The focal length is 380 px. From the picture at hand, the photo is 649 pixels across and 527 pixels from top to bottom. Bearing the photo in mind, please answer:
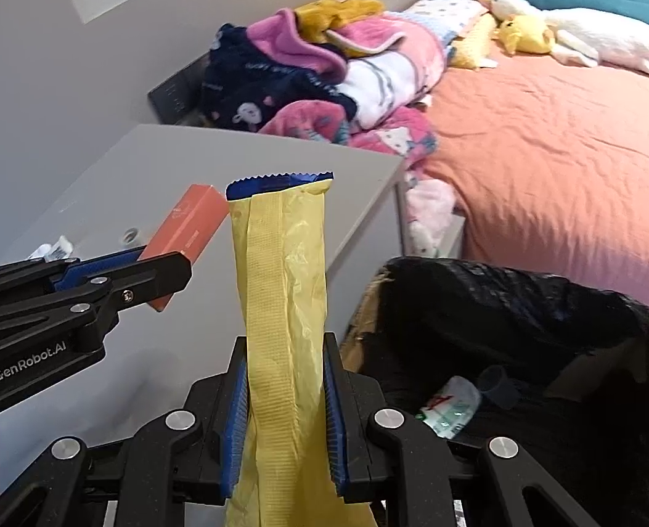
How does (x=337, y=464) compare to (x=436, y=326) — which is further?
(x=436, y=326)

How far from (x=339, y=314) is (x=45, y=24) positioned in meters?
0.602

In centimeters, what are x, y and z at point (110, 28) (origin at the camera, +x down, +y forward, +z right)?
(-39.9, 47.0, -35.1)

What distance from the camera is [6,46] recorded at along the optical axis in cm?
33.6

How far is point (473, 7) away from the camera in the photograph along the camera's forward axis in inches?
45.09

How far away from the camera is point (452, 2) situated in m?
1.204

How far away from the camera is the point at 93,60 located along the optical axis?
47.3 cm

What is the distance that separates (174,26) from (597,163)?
36.80 inches

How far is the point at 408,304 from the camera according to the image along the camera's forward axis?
16.46 inches

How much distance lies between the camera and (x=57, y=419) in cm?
24.9

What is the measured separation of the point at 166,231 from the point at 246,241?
6.4cm

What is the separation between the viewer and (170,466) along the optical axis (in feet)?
0.204

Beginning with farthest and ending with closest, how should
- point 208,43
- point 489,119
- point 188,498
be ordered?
point 489,119, point 208,43, point 188,498

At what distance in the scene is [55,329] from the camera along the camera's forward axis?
0.091 meters

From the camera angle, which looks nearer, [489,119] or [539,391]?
[539,391]

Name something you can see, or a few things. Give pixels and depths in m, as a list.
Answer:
- black-lined trash bin [594, 333]: 0.322 m
- yellow wrapper [283, 308]: 0.115 m
- crumpled white packet [452, 404]: 0.449 m

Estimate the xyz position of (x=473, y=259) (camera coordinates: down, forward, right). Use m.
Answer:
(-0.008, 0.768, 0.320)

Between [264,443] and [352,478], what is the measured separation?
0.037m
